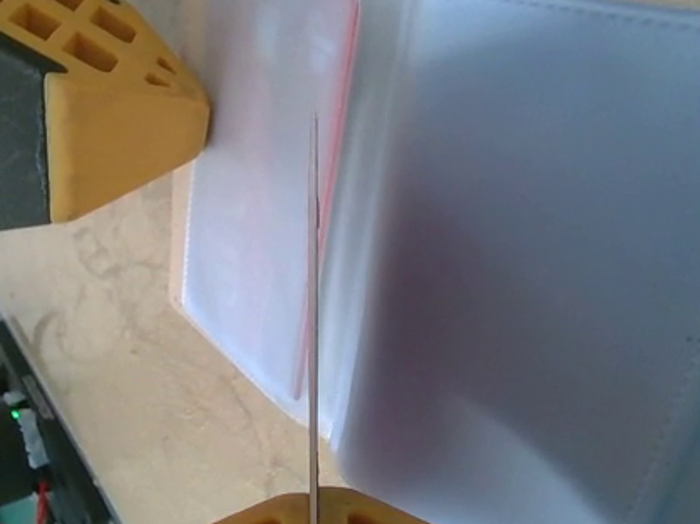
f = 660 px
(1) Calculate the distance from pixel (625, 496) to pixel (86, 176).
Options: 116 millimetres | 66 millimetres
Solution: 116 millimetres
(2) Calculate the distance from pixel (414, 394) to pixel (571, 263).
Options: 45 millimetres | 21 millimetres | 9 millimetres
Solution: 45 millimetres
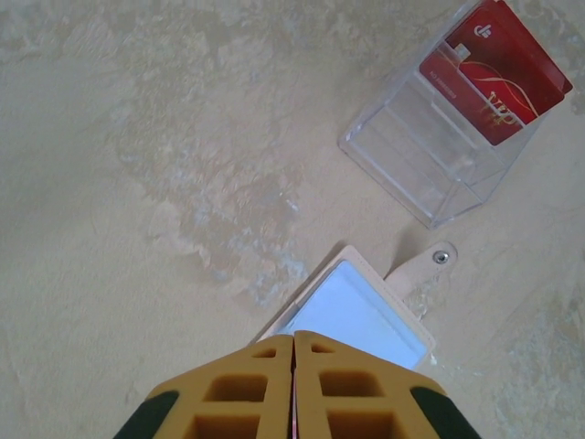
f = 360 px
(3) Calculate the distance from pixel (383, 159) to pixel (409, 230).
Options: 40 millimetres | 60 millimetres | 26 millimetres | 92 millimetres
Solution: 60 millimetres
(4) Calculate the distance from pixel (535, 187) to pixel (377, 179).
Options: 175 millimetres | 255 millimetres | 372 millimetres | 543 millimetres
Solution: 175 millimetres
